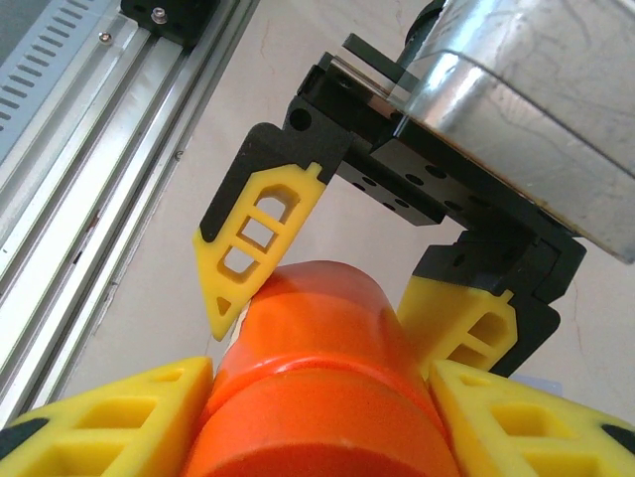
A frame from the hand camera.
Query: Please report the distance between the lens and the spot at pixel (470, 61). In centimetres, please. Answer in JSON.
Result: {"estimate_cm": 4.9}
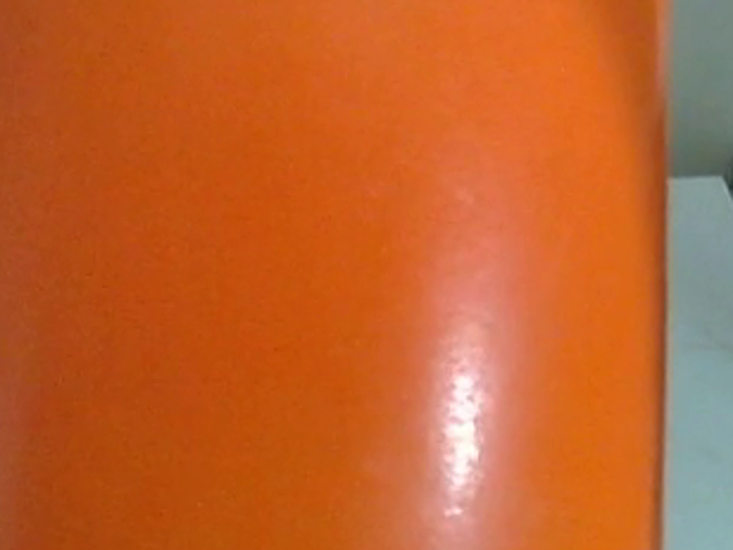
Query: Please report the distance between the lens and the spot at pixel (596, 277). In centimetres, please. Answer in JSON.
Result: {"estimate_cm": 6.0}
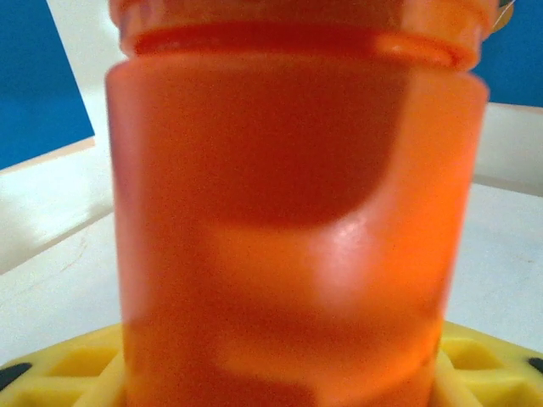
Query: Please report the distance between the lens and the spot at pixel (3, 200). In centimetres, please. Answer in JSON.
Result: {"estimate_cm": 45.2}
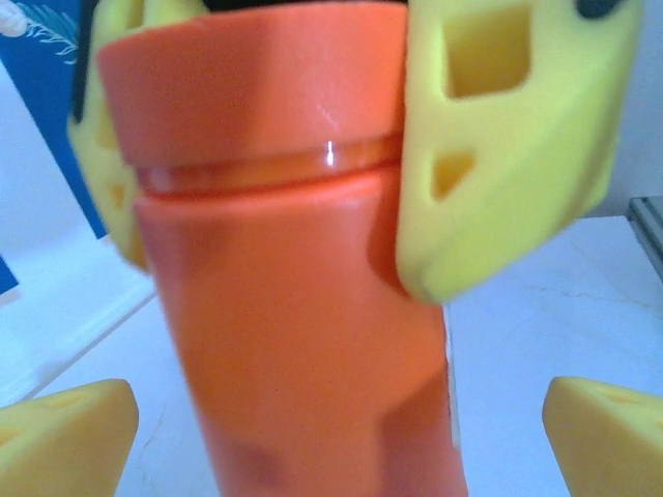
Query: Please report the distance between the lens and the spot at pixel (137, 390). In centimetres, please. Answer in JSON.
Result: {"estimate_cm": 47.2}
